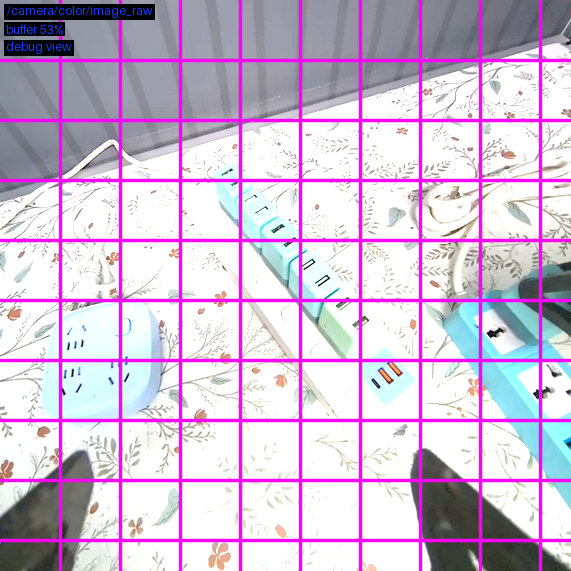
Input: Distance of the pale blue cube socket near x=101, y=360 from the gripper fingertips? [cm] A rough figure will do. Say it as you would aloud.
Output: Twenty-three centimetres.
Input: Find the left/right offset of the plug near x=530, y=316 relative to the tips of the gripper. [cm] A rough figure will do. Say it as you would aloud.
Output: Right: twenty-one centimetres.
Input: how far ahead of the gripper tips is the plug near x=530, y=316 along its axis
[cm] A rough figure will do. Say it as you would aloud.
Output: Fourteen centimetres.
